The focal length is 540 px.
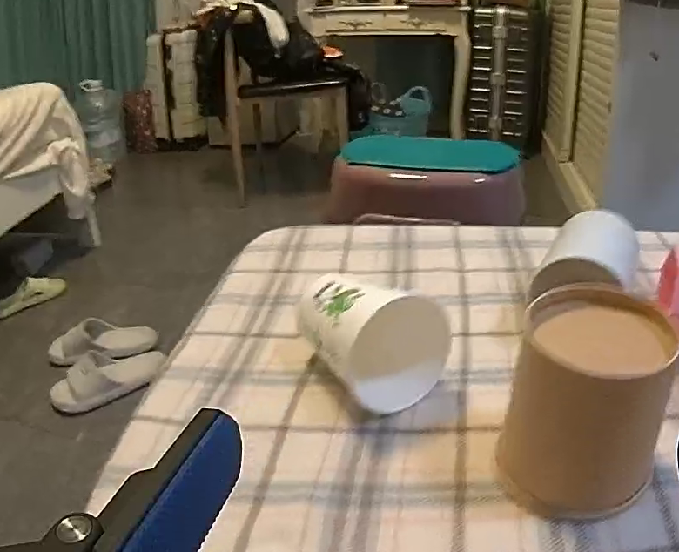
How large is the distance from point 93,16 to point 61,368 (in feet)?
9.09

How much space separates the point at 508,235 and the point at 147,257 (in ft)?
4.75

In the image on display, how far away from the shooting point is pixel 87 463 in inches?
36.29

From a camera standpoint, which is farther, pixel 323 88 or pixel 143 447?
pixel 323 88

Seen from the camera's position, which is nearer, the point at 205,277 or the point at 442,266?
the point at 442,266

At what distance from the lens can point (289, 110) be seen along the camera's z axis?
276.5 centimetres

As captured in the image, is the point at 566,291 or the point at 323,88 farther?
the point at 323,88

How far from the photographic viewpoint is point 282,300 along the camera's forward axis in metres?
0.42

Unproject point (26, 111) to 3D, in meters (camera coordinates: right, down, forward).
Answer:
(-0.967, -0.468, 1.358)

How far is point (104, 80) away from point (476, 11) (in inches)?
94.91

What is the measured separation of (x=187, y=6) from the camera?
2800 millimetres

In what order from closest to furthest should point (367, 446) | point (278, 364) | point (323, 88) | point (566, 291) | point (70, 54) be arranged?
point (566, 291) → point (367, 446) → point (278, 364) → point (323, 88) → point (70, 54)

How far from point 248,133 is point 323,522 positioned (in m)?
2.40

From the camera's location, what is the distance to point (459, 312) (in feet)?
1.28

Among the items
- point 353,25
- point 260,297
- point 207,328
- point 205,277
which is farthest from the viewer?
point 353,25

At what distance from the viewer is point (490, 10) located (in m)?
2.07

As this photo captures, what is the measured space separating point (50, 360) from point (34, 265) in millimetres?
572

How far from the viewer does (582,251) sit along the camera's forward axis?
12.39 inches

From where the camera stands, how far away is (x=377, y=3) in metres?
2.23

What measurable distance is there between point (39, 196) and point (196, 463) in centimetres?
167.4

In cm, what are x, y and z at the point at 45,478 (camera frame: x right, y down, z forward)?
(-59.7, 38.5, 88.6)

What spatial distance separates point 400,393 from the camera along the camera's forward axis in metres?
0.30

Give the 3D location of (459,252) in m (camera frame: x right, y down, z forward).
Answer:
(0.106, -0.021, 0.470)
